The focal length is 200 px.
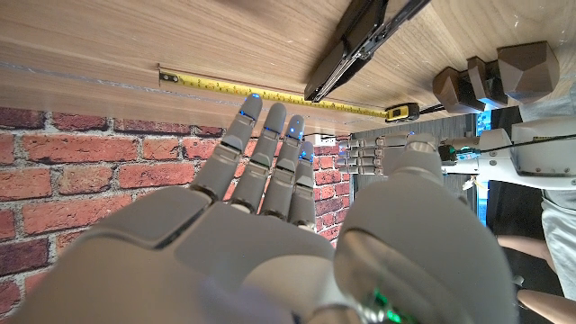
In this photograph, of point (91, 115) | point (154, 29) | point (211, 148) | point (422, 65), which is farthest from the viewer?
point (211, 148)

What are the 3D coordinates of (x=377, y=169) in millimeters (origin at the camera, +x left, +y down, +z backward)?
(-219, 2, -509)

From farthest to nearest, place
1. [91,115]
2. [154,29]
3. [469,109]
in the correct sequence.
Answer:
[91,115], [469,109], [154,29]

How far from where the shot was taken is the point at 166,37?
8.09 inches

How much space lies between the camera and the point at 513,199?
142.5cm

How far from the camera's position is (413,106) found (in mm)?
472

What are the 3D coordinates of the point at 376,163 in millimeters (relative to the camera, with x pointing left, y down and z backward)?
(-217, -13, -509)

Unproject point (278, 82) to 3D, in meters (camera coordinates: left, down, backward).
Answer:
(0.021, -0.130, -0.326)

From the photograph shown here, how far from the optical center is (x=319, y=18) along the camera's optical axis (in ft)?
0.616

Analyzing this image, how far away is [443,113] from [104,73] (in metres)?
0.778

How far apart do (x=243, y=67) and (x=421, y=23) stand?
0.207 m

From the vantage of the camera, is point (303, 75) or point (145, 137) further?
point (145, 137)

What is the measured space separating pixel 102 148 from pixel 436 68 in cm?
71.0

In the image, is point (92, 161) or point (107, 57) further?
point (92, 161)

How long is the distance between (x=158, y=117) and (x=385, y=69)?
525 millimetres

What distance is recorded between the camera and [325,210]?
3.292ft

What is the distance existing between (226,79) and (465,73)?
36.6 centimetres

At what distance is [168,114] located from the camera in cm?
49.2

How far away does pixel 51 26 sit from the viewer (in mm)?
186

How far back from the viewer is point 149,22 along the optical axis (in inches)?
7.21

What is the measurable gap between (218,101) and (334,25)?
0.920ft

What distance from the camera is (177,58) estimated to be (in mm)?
243

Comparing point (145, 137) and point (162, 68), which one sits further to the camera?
point (145, 137)
